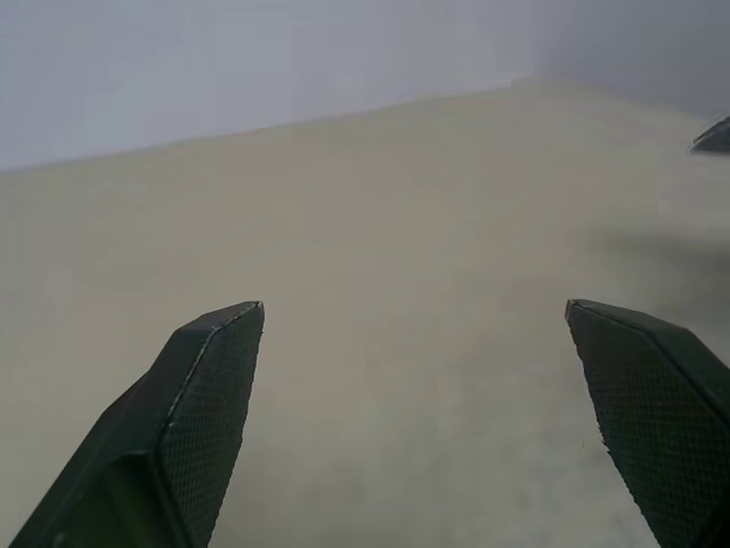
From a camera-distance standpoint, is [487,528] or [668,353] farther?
[487,528]

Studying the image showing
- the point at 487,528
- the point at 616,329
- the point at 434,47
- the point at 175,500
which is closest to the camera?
the point at 175,500

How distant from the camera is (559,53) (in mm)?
867

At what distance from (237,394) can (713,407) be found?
7.6cm

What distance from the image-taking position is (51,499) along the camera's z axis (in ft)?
0.180

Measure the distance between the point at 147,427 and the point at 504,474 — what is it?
0.185m

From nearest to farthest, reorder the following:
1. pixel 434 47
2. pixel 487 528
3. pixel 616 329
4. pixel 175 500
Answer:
pixel 175 500 → pixel 616 329 → pixel 487 528 → pixel 434 47

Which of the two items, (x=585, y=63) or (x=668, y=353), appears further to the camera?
(x=585, y=63)

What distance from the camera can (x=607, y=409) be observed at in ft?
0.285

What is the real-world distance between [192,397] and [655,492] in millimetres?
74

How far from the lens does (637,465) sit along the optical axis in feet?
0.253

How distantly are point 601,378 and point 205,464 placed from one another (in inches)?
2.93

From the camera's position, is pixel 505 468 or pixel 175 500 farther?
pixel 505 468

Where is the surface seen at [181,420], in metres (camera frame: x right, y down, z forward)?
(-0.026, 0.020, 0.063)

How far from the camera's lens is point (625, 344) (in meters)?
0.080

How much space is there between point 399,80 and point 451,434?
729 mm

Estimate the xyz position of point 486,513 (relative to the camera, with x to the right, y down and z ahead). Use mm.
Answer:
(52, 100, 190)

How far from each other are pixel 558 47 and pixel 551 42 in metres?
0.018

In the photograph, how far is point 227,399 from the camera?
0.078 meters

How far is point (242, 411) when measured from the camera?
0.088 m

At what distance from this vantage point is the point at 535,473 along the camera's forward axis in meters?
0.203

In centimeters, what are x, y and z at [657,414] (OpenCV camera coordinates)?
(4.7, 2.2, 7.1)

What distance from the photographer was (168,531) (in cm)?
6.2
